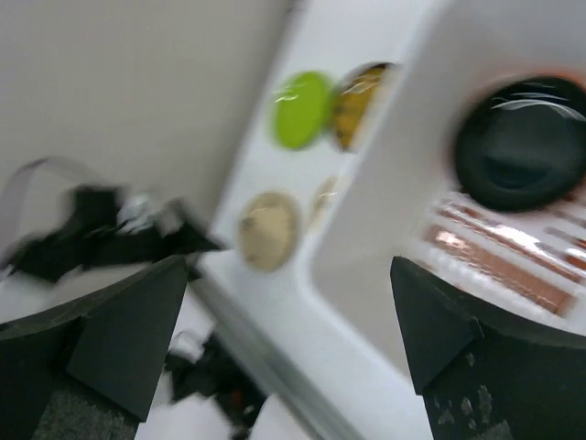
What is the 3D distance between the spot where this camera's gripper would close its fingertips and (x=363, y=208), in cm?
27.0

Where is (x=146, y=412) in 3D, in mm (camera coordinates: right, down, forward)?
(-49, 61, 112)

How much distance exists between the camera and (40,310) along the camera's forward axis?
43.9 cm

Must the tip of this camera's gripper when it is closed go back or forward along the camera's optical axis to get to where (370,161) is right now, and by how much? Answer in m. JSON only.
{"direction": "forward", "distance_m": 0.237}

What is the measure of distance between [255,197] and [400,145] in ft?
1.317

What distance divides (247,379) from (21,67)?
64.0 centimetres

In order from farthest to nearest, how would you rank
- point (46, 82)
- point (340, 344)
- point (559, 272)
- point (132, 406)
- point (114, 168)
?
point (114, 168), point (46, 82), point (340, 344), point (559, 272), point (132, 406)

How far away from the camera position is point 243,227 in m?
0.736

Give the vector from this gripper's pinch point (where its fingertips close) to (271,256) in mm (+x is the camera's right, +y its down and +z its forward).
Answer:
(-49, 53, 523)

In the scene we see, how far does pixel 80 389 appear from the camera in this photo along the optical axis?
7.9 centimetres

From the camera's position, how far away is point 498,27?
0.348 meters

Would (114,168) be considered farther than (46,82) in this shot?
Yes

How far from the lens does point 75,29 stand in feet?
1.909

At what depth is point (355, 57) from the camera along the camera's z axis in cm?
62.2

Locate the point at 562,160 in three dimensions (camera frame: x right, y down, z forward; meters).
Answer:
(0.255, -0.055, 0.347)

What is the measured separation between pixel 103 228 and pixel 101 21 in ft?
1.207

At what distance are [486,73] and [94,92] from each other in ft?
2.042

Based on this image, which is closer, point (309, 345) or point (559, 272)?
point (559, 272)

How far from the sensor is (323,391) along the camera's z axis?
547 mm

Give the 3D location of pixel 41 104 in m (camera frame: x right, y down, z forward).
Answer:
(-0.431, -0.188, 0.590)

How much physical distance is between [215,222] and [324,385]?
442 mm

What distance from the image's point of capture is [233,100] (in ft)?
2.612

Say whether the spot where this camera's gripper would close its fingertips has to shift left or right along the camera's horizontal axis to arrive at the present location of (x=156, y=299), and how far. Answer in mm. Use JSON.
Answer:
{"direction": "left", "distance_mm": 42}

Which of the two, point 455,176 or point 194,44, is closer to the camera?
point 455,176

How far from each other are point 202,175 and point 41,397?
0.783m

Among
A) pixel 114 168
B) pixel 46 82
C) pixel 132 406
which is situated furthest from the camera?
pixel 114 168

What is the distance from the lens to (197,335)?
2.590 ft
